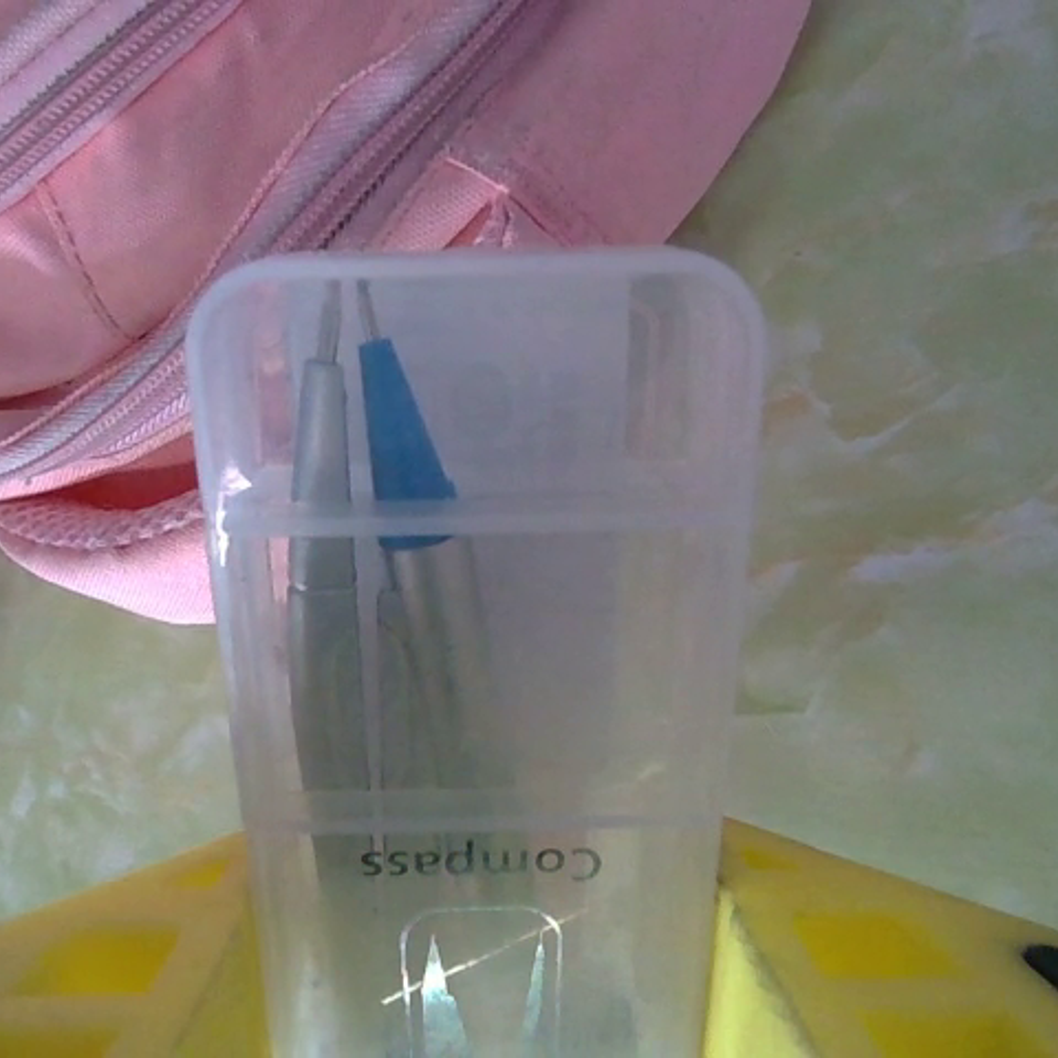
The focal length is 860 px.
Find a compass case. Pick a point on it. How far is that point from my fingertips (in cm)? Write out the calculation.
Where the fingertips would meet: at (480, 866), depth ≈ 9.3 cm
Compass case: at (481, 664), depth ≈ 7.1 cm
Forward = object depth − fingertip depth = 7.1 − 9.3 = -2.2 cm
Right of the fingertips ≈ 0.0 cm
Down from the fingertips ≈ -2.5 cm
Total distance = √(forward² + right² + down²) = √((-2.2)² + 0.0² + (-2.5)²) = 3.3 cm
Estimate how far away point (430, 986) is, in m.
0.076
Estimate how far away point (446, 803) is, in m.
0.072
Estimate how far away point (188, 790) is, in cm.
22.6
